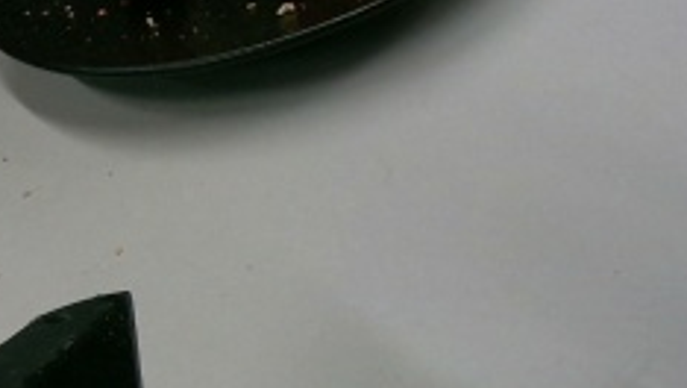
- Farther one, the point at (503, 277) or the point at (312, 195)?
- The point at (312, 195) is more distant.
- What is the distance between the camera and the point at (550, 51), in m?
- 0.182 metres from the camera.
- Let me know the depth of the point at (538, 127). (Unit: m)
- Roughly 0.164 metres.
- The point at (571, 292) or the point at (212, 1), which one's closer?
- That would be the point at (571, 292).
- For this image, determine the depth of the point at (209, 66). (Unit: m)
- I'd estimate 0.175 metres.
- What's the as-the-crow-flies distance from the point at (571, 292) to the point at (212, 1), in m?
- Around 0.151 metres.
